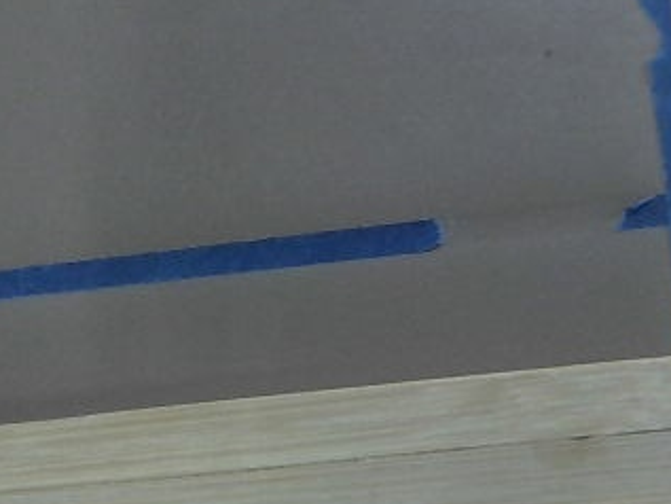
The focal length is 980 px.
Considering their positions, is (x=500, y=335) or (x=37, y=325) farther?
(x=37, y=325)

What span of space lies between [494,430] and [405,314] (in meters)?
0.047

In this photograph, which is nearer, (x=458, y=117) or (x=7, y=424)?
(x=458, y=117)

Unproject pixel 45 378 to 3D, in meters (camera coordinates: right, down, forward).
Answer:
(-0.093, 0.040, 0.321)

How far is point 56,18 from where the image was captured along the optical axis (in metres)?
0.338

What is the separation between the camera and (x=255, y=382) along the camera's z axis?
0.305 metres

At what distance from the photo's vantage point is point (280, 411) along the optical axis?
0.934ft

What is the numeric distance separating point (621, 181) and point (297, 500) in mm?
132

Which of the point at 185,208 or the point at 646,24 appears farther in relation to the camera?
the point at 185,208

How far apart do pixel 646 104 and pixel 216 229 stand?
0.138 m

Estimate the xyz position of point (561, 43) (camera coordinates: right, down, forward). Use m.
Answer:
(0.070, -0.064, 0.296)

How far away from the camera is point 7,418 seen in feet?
1.058

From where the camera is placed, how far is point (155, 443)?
0.292 m

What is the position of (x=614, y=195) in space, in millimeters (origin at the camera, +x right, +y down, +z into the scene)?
(83, -17, 286)

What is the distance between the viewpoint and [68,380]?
31.9 centimetres

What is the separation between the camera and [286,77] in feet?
1.036

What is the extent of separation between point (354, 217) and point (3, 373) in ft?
0.413

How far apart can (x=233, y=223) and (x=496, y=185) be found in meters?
0.084

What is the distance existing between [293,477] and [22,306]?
0.111 metres

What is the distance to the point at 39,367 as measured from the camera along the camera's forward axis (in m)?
0.322

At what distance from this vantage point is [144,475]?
0.291 meters
